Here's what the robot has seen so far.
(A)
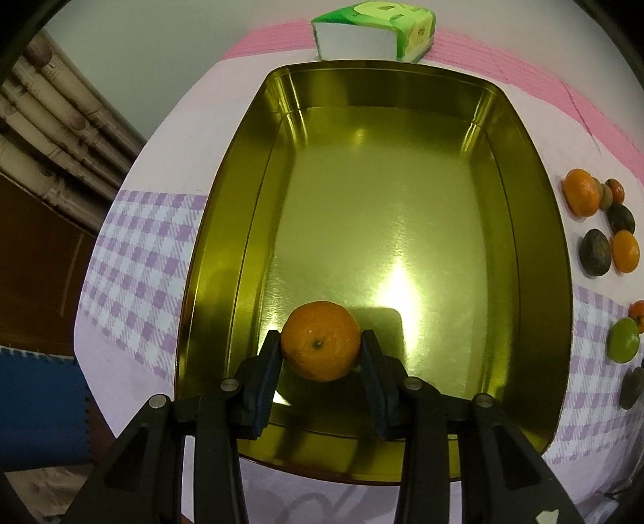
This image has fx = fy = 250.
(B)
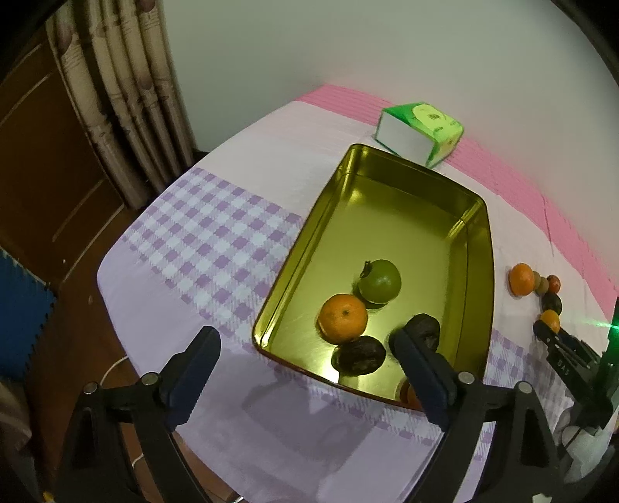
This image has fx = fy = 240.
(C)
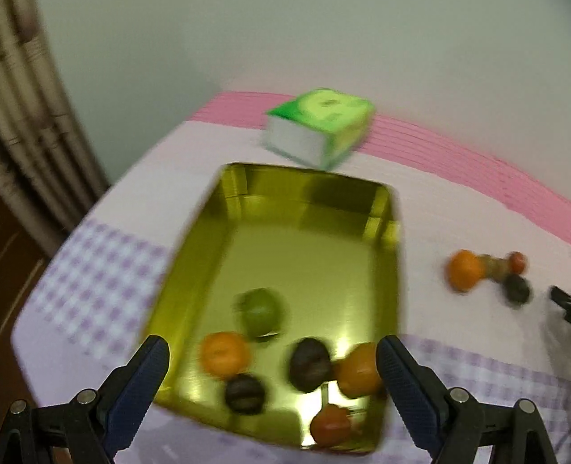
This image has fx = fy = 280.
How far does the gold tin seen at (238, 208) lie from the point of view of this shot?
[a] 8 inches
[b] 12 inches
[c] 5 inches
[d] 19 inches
b
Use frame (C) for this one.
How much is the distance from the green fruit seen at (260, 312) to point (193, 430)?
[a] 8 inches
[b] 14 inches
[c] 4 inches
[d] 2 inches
c
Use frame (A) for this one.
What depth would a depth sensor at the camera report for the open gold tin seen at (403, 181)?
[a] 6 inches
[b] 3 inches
a
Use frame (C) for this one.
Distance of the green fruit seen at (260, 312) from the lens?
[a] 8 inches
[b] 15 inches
a
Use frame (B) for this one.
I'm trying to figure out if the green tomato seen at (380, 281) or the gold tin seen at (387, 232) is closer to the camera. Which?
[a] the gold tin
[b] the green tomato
b
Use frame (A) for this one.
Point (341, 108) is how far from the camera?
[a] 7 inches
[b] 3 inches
a
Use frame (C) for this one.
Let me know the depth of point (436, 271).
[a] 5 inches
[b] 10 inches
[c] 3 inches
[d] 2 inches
b
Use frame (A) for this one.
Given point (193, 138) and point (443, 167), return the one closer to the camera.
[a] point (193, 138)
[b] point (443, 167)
b
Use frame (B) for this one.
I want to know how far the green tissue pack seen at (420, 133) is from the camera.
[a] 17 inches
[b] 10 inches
b
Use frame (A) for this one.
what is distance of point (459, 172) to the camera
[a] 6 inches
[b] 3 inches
a
